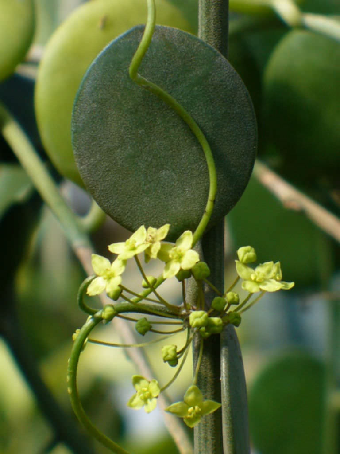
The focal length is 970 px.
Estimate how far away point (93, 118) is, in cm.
19.4
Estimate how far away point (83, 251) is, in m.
0.282
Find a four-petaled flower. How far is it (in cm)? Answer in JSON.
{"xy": [193, 407], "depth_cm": 18.2}
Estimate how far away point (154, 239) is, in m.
0.185
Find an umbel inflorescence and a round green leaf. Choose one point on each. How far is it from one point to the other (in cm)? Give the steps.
Umbel inflorescence: at (168, 311), depth: about 18.9 cm
Round green leaf: at (157, 137), depth: about 19.4 cm
Offset across the image: about 3.4 cm
Depth offset = 19.4 - 18.9 = 0.5 cm
Total distance = sqrt(offset across the image^2 + depth offset^2) = sqrt(3.4^2 + 0.5^2) = 3.4 cm
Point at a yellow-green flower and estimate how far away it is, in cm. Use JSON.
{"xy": [262, 277], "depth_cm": 18.7}
